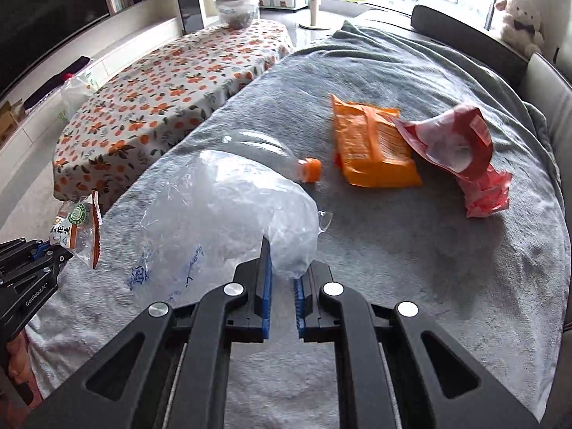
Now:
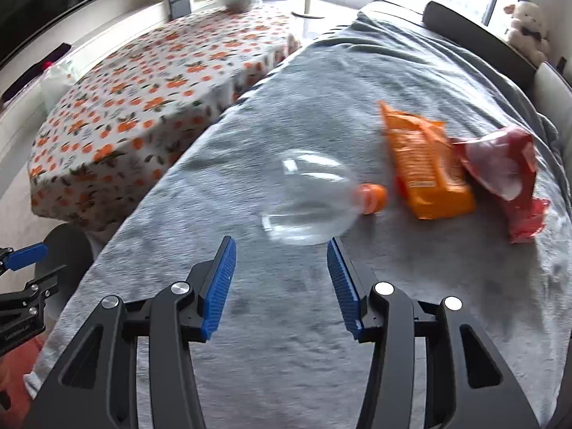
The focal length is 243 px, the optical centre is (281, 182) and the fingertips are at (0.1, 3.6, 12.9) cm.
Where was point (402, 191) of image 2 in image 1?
[339, 164]
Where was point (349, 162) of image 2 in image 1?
[298, 144]
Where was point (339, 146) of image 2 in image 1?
[292, 132]
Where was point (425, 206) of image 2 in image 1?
[357, 175]
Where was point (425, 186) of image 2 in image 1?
[358, 158]
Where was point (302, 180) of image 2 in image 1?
[237, 148]
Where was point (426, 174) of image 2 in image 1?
[361, 148]
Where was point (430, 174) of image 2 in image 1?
[364, 148]
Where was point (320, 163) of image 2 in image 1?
[256, 137]
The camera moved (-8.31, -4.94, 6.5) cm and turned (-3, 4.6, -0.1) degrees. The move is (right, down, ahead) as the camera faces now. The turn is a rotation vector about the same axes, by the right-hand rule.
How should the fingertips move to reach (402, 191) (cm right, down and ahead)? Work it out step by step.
Same point in image 1: (339, 164)
Lens distortion: too large to triangulate
Estimated depth ≈ 24.6 cm
Right of the camera ≈ 13.5 cm
Down from the camera ≈ 1.0 cm
Offset = (right, down, depth) - fingertips = (13.5, 1.0, 24.6) - (0.1, 3.6, 12.9) = (13.4, -2.6, 11.7) cm
Between the fingers? no
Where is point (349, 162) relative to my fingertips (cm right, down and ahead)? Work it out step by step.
Same point in image 1: (298, 144)
Lens distortion: small
Corrected for the turn = (298, 144) rotated by (3, -4.6, 0.1) degrees = (279, 131)
Shift in x = 279 - 349 = -70 px
Pixels from centre = 279 - 281 = -2 px
Depth = (focal length * move right - pixels from centre * move ahead) / shift = (243 * (-8.31) - (-2) * 6.5) / (-70) = (-2019.33 - (-13)) / (-70) = -2006.33 / (-70) = 28.7 cm
Right of the camera ≈ 8.4 cm
Down from the camera ≈ -2.5 cm
Offset = (right, down, depth) - fingertips = (8.4, -2.5, 28.7) - (0.1, 3.6, 12.9) = (8.3, -6.1, 15.8) cm
Between the fingers? no
